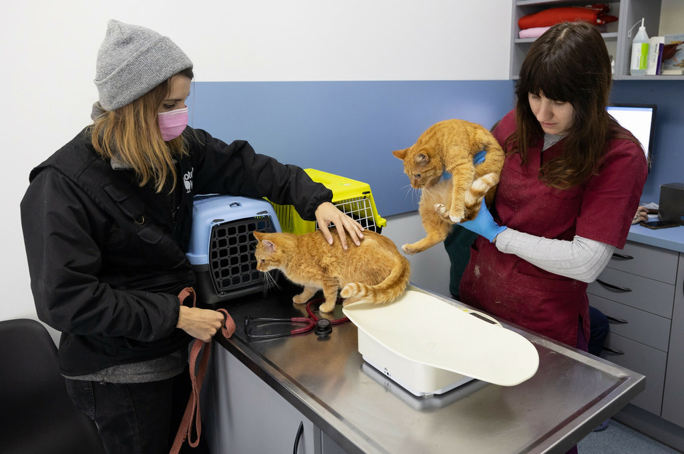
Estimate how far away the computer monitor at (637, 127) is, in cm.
281.8
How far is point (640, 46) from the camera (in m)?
2.641
